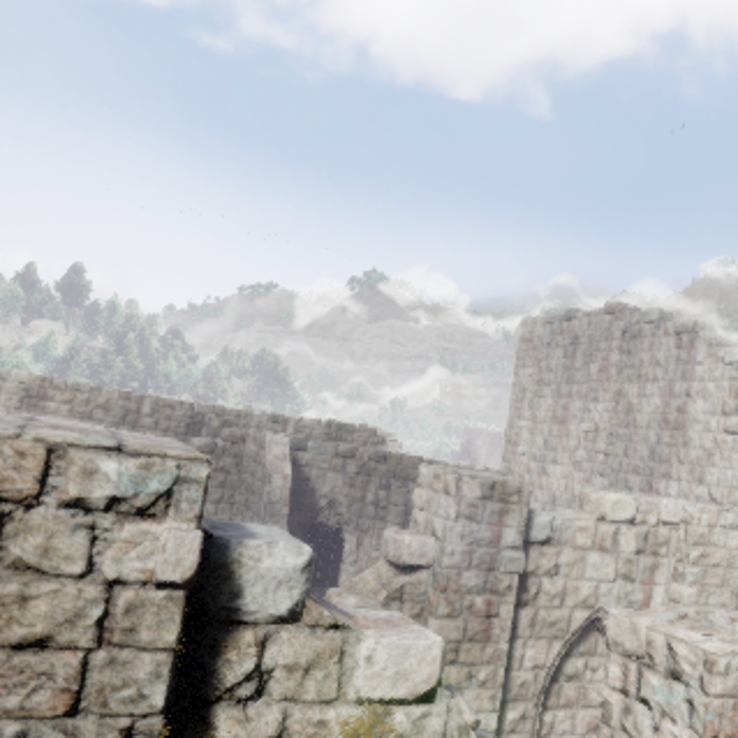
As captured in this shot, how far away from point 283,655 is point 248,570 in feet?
1.95

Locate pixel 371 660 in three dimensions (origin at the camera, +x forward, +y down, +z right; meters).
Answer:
(4.72, 1.89, 0.04)

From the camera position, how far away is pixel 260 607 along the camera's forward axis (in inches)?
177

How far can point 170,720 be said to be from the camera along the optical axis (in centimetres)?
433

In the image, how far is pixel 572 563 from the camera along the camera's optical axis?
11.2 metres

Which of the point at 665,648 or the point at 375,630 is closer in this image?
the point at 375,630

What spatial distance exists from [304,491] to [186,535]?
816 inches

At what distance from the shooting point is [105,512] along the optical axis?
156 inches

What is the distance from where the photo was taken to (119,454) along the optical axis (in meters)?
3.98

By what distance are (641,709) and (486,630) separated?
4359mm

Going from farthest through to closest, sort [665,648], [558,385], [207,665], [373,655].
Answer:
1. [558,385]
2. [665,648]
3. [373,655]
4. [207,665]

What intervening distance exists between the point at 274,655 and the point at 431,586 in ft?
19.9

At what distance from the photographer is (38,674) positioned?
3.83m

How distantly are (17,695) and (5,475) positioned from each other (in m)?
1.05

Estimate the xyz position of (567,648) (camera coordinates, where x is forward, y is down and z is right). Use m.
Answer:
(11.47, 4.60, 3.26)

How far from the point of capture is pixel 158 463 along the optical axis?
405 cm

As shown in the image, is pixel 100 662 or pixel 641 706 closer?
pixel 100 662

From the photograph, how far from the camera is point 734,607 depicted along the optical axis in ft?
39.3

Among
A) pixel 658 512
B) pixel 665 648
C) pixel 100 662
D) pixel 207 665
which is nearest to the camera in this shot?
pixel 100 662

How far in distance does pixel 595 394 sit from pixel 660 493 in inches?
168

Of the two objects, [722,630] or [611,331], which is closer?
[722,630]

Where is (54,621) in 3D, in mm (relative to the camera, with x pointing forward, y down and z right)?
(3858, 1253, -1493)

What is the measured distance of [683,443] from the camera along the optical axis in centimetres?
1968
